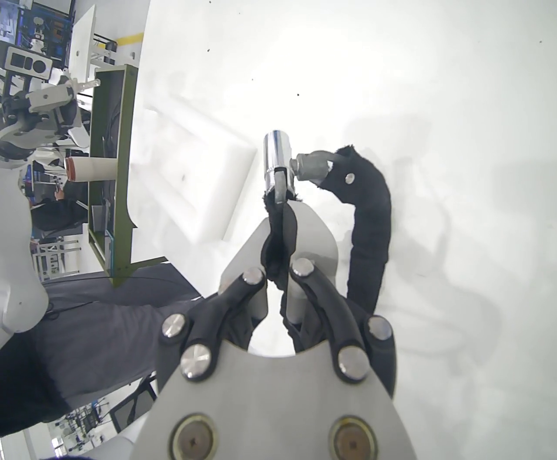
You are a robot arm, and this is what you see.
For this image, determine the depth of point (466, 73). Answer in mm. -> 148 millimeters
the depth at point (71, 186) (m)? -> 2.046 meters
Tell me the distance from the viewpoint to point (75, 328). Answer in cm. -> 57.9 centimeters
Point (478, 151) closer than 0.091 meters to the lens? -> no
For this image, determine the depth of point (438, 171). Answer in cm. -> 16.8 centimeters
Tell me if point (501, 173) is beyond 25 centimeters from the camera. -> no
